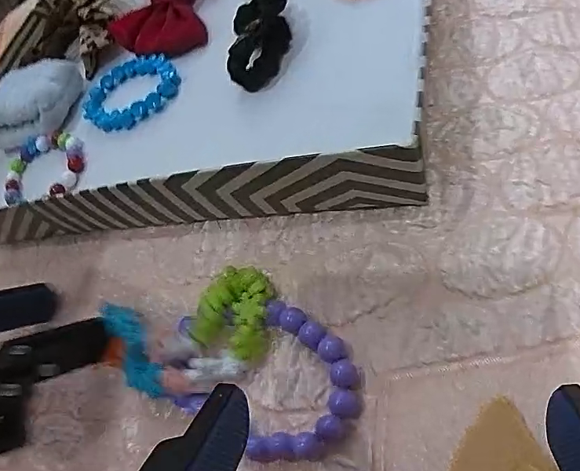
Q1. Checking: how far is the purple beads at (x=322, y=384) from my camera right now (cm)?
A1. Approximately 15.5 cm.

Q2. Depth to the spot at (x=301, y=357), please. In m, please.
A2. Roughly 0.161 m from the viewpoint.

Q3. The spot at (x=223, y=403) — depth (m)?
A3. That's 0.103 m.

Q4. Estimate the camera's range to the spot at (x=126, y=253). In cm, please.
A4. I'd estimate 21.3 cm.

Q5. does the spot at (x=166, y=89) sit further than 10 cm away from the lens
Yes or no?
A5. Yes

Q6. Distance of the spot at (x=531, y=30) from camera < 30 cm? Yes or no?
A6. Yes

